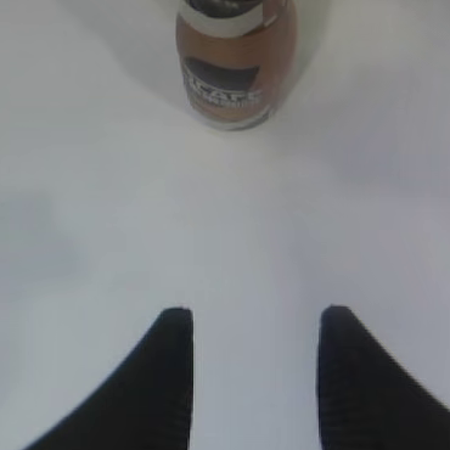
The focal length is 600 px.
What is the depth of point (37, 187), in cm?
34.1
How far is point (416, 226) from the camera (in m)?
0.341
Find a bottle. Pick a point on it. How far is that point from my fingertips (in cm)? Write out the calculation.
Where the fingertips would meet: pixel (255, 350), depth ≈ 12.0 cm
Bottle: pixel (236, 24), depth ≈ 23.9 cm
Forward = object depth - fingertip depth = 23.9 - 12.0 = 11.9 cm
Right of the fingertips ≈ -0.5 cm
Down from the fingertips ≈ -9.9 cm
Straight-line distance = sqrt(forward^2 + right^2 + down^2) = sqrt(11.9^2 + (-0.5)^2 + (-9.9)^2) = 15.5 cm
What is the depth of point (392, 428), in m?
0.076
